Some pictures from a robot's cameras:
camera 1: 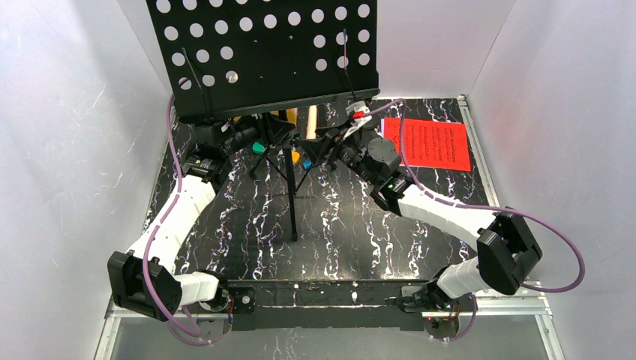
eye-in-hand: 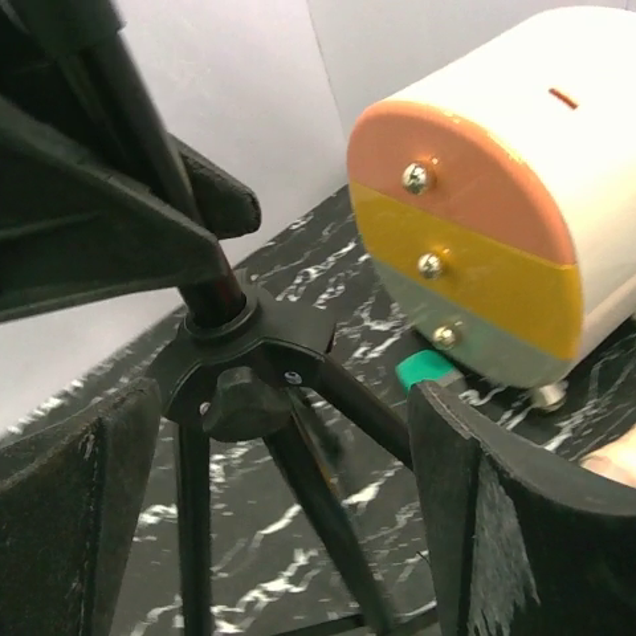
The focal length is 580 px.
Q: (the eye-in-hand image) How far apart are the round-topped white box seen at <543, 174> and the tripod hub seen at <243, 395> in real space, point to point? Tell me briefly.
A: About 23.9 cm, straight-line.
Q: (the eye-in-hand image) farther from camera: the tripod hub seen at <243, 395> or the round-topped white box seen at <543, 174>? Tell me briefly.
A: Looks like the round-topped white box.
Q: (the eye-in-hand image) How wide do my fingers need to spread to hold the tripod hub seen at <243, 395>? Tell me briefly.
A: Somewhere near 2.3 cm.
